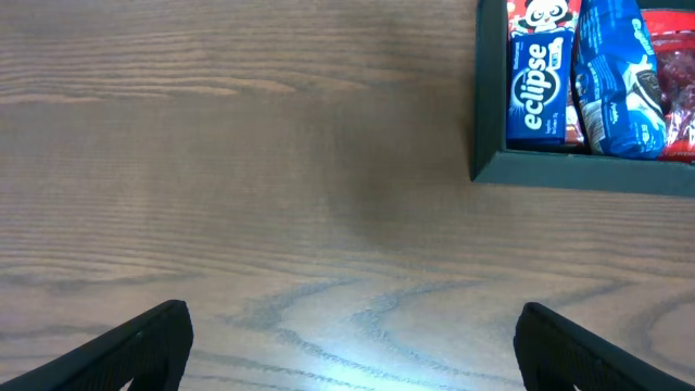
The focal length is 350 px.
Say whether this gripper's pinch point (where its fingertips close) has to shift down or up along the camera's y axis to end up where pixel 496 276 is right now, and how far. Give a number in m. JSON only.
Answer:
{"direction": "down", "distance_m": 0.033}

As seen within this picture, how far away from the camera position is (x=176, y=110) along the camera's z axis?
362 mm

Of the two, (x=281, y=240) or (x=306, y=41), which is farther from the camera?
(x=306, y=41)

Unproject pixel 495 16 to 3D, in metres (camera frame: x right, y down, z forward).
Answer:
(0.112, -0.138, 0.270)

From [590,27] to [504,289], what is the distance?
0.714 ft

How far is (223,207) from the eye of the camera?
1.090 feet

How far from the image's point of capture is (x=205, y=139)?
0.351 meters

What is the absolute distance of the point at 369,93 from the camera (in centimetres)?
34.1

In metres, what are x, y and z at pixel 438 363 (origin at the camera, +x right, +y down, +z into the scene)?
(0.070, 0.134, 0.282)

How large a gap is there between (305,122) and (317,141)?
0.024 m

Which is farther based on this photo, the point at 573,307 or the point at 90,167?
the point at 90,167

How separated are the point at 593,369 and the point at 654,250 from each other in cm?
29.4

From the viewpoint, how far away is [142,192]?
1.133 feet

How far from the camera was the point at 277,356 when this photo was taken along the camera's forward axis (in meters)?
0.298

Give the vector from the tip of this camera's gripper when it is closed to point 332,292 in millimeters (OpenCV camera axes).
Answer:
(-14, 49, 208)

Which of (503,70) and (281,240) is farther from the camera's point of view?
(281,240)

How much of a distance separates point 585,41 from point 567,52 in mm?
43

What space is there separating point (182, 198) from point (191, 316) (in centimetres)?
11.1

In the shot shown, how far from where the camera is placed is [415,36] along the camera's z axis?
1.146 feet

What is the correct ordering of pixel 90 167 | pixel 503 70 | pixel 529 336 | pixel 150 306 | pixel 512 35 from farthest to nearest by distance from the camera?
pixel 90 167 → pixel 150 306 → pixel 512 35 → pixel 503 70 → pixel 529 336

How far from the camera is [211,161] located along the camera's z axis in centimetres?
34.4

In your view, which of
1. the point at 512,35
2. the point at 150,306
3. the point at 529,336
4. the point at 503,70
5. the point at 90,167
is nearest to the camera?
the point at 529,336

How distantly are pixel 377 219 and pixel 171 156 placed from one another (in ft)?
0.706

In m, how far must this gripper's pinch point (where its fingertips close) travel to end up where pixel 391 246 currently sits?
0.215

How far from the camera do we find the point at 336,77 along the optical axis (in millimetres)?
349

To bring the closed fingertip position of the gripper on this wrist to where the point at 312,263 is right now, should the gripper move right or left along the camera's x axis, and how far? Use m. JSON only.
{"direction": "left", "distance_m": 0.033}

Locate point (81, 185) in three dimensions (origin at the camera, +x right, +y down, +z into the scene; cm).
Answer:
(-27.4, -1.1, 35.6)
